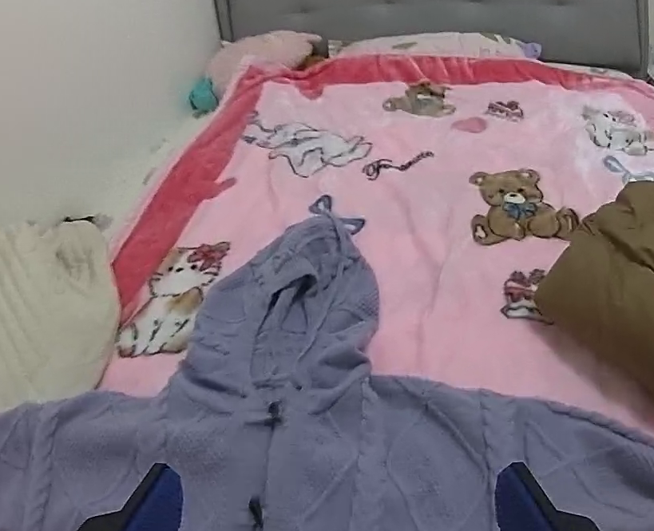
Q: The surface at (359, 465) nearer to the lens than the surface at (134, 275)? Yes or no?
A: yes
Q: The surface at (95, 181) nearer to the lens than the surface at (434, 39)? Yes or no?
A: yes
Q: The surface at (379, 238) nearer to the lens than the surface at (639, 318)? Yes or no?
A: no
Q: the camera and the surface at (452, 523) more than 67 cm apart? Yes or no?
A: no
